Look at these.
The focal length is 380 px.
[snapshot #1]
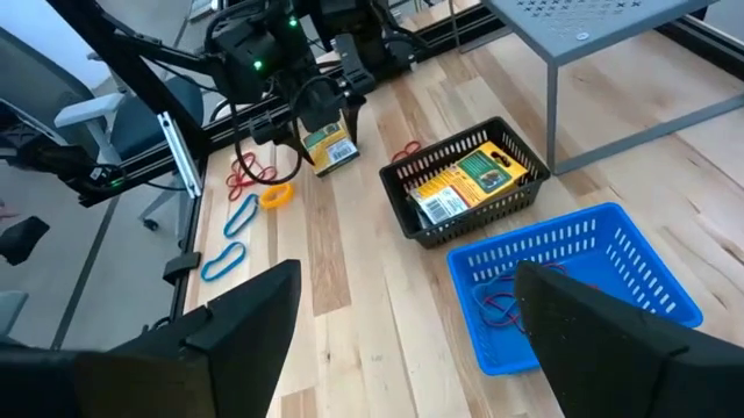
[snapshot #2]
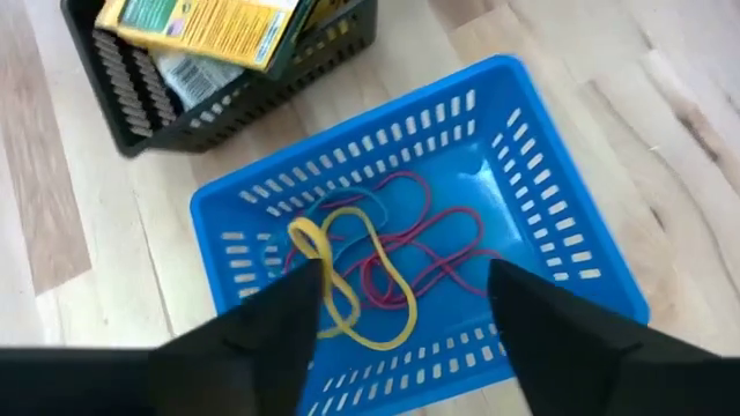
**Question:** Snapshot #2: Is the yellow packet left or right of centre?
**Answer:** left

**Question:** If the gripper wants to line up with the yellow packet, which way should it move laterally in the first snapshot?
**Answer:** right

